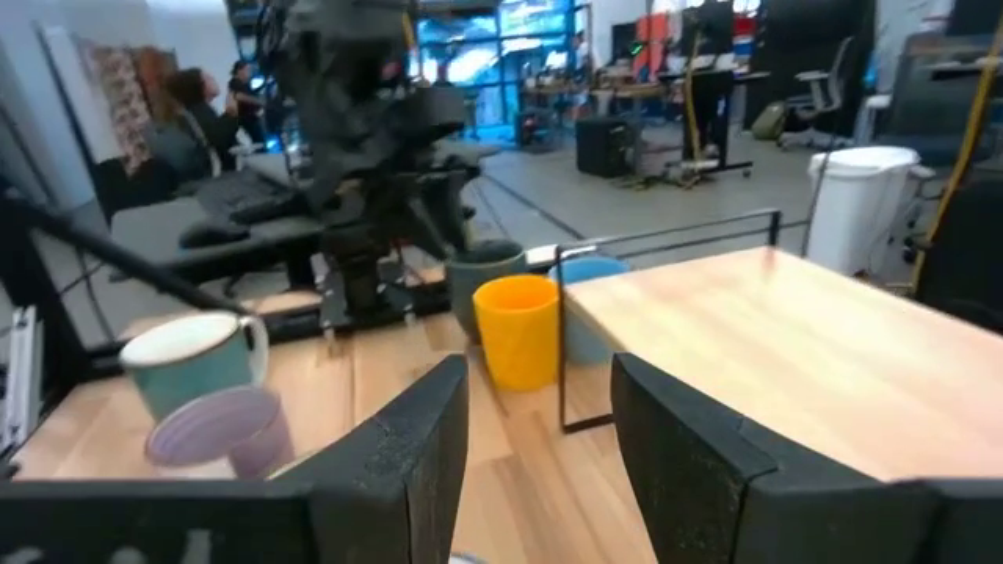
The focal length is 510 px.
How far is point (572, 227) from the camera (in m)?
3.213
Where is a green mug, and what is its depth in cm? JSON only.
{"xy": [190, 359], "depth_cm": 41.6}
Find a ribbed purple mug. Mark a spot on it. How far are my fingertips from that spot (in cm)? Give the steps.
Where the fingertips would meet: pixel (547, 372), depth ≈ 10.9 cm
Ribbed purple mug: pixel (228, 425), depth ≈ 38.6 cm
Forward = object depth - fingertip depth = 38.6 - 10.9 = 27.7 cm
Right of the fingertips ≈ -21.6 cm
Down from the fingertips ≈ 8.8 cm
Total distance = √(forward² + right² + down²) = √(27.7² + (-21.6)² + 8.8²) = 36.2 cm
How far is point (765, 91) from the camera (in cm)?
454.5
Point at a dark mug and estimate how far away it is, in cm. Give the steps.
Location: (492, 259)
Edges: (454, 315), (504, 239)
Span in the image = √((504 - 454)² + (315 - 239)²) = 91 px
True span ≈ 11.0 cm
Distance = focal length × true span / span in the image = 510 × 11.0 / 91 = 61.6 cm
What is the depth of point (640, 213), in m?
3.384
